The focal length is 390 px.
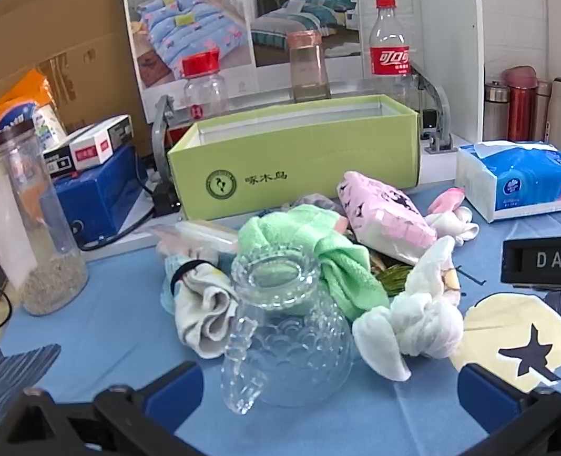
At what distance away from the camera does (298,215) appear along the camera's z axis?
30.0 cm

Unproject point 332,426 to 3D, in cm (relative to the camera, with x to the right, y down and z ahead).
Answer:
(2.8, 11.8, 21.0)

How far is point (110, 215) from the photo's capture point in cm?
46.3

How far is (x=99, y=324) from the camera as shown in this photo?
339 mm

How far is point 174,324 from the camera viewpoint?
12.66 inches

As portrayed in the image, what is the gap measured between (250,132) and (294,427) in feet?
1.410

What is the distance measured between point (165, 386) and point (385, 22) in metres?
0.580

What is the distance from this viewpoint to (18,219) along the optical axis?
1.076 ft

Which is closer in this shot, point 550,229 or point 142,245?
point 550,229

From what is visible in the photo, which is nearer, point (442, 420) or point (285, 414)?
point (442, 420)

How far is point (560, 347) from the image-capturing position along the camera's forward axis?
0.217m

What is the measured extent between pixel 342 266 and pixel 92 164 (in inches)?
14.85

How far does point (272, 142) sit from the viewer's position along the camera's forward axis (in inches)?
16.19

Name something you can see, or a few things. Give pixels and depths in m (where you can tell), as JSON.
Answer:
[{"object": "open green box", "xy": [296, 157], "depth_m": 0.420}, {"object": "grey-white sock", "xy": [201, 305], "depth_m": 0.293}, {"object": "white knotted cloth", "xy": [411, 321], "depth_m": 0.222}, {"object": "glass jug", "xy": [291, 337]}, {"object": "pink tissue pack", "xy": [385, 220], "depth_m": 0.304}, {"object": "tall clear jar", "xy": [22, 225]}]

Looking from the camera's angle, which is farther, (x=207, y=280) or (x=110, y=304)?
(x=110, y=304)

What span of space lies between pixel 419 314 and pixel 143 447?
0.192 metres

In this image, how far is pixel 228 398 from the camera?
212mm

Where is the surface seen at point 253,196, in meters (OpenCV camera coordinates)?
(-0.031, -0.035, 0.438)
